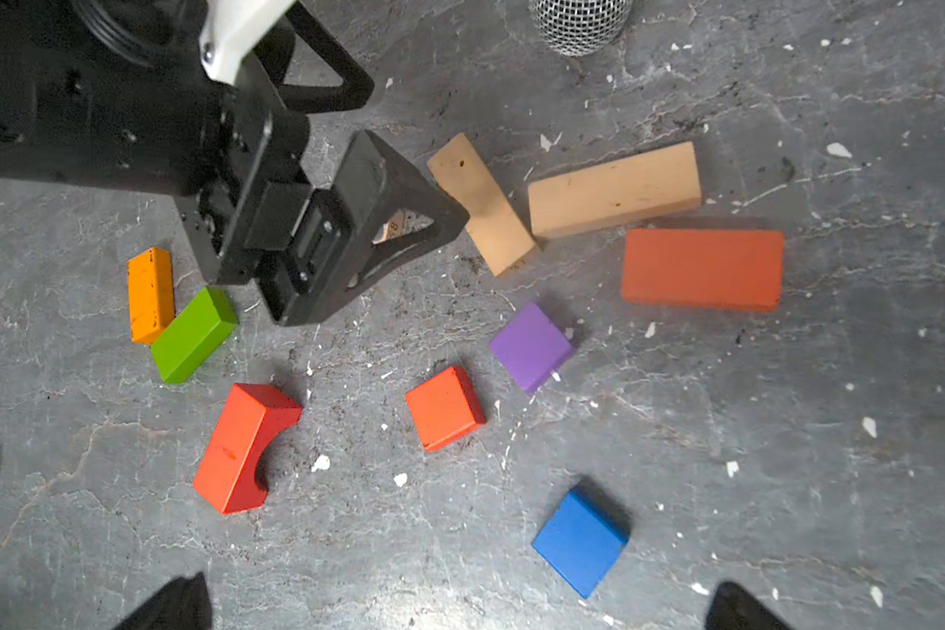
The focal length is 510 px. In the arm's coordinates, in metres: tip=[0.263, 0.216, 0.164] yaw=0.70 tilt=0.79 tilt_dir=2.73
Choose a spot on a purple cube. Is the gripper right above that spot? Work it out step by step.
Purple cube: pixel (530, 345)
Where the gripper would land: (585, 506)
Error right in the image ≈ -0.022 m
Error up in the image ≈ 0.066 m
Image right, in the arm's axes = (cos(yaw), sin(yaw)) = (cos(0.70), sin(0.70)) = (0.765, 0.644)
Image up, in the arm's axes = (-sin(yaw), cos(yaw)) = (-0.644, 0.765)
Move = error right * image right + error up * image up = -0.022 * (0.765, 0.644) + 0.066 * (-0.644, 0.765) = (-0.059, 0.036) m
New position = tip + move = (0.263, 0.216) + (-0.059, 0.036) = (0.204, 0.252) m
Distance to move = sqrt((-0.059)^2 + 0.036^2) = 0.069 m
Lined up (within 0.02 m)? 0.069 >= 0.02, so no
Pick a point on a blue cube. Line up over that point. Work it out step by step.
Blue cube: pixel (581, 541)
Where the gripper would land: (585, 506)
Error right in the image ≈ -0.003 m
Error up in the image ≈ -0.013 m
Image right, in the arm's axes = (cos(yaw), sin(yaw)) = (cos(0.70), sin(0.70)) = (0.765, 0.644)
Image up, in the arm's axes = (-sin(yaw), cos(yaw)) = (-0.644, 0.765)
Move = error right * image right + error up * image up = -0.003 * (0.765, 0.644) + (-0.013) * (-0.644, 0.765) = (0.006, -0.012) m
New position = tip + move = (0.263, 0.216) + (0.006, -0.012) = (0.269, 0.204) m
Distance to move = sqrt(0.006^2 + (-0.012)^2) = 0.013 m
Lined up before moving (within 0.02 m)? 0.013 < 0.02, so yes
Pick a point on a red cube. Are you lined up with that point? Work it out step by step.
Red cube: pixel (443, 408)
Where the gripper would land: (585, 506)
Error right in the image ≈ -0.066 m
Error up in the image ≈ 0.040 m
Image right, in the arm's axes = (cos(yaw), sin(yaw)) = (cos(0.70), sin(0.70)) = (0.765, 0.644)
Image up, in the arm's axes = (-sin(yaw), cos(yaw)) = (-0.644, 0.765)
Move = error right * image right + error up * image up = -0.066 * (0.765, 0.644) + 0.040 * (-0.644, 0.765) = (-0.076, -0.012) m
New position = tip + move = (0.263, 0.216) + (-0.076, -0.012) = (0.187, 0.204) m
Distance to move = sqrt((-0.076)^2 + (-0.012)^2) = 0.077 m
Lined up (within 0.02 m)? 0.077 >= 0.02, so no
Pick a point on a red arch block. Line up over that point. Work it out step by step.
Red arch block: pixel (241, 446)
Where the gripper would land: (585, 506)
Error right in the image ≈ -0.180 m
Error up in the image ≈ 0.024 m
Image right, in the arm's axes = (cos(yaw), sin(yaw)) = (cos(0.70), sin(0.70)) = (0.765, 0.644)
Image up, in the arm's axes = (-sin(yaw), cos(yaw)) = (-0.644, 0.765)
Move = error right * image right + error up * image up = -0.180 * (0.765, 0.644) + 0.024 * (-0.644, 0.765) = (-0.153, -0.098) m
New position = tip + move = (0.263, 0.216) + (-0.153, -0.098) = (0.110, 0.118) m
Distance to move = sqrt((-0.153)^2 + (-0.098)^2) = 0.182 m
Lined up before moving (within 0.02 m)? 0.182 >= 0.02, so no
